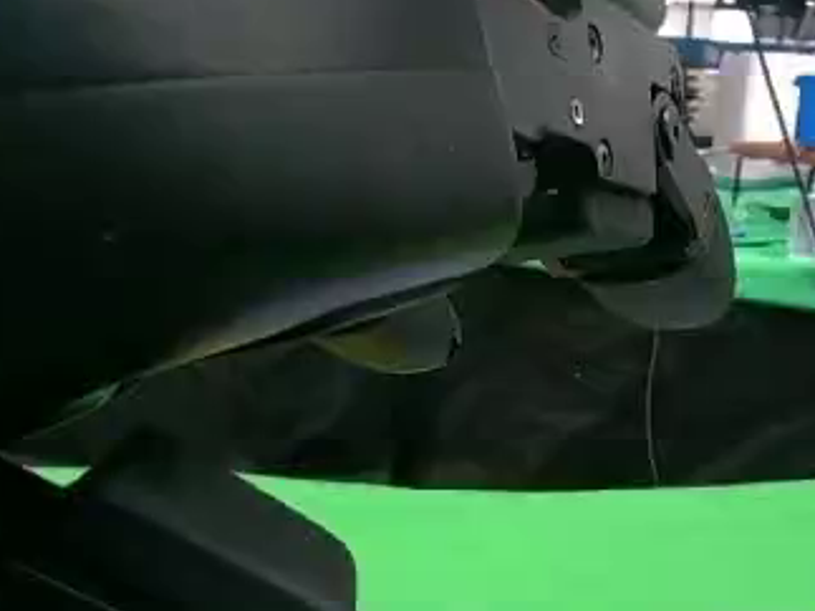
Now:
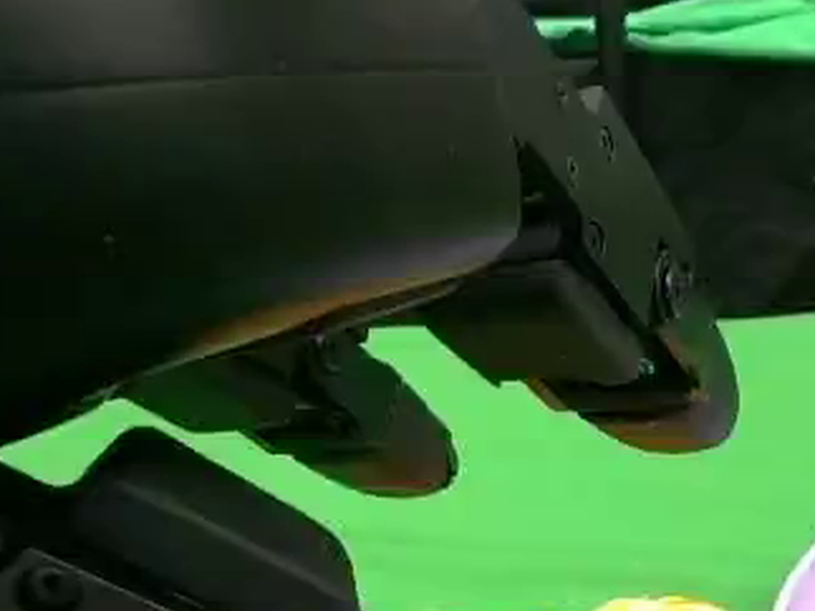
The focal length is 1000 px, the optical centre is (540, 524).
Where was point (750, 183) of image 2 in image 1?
[521, 372]
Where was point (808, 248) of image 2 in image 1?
[568, 434]
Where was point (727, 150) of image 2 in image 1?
[504, 342]
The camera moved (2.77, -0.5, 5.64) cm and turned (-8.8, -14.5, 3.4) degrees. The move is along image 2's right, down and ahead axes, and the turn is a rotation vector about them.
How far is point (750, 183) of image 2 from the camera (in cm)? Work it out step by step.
In image 1: (521, 372)
Lens distortion: small
Without the rotation = (521, 372) rotated by (8.8, 14.5, -3.4) degrees = (768, 196)
Disparity in x = 768 - 750 = 18 px
Pixels from centre = 768 - 540 = 228 px
Depth = (focal length * move right - pixels from centre * move ahead) / disparity = (1000 * 2.77 - 228 * 5.64) / 18 = (2770 - 1285.92) / 18 = 1484.08 / 18 = 82.4 cm
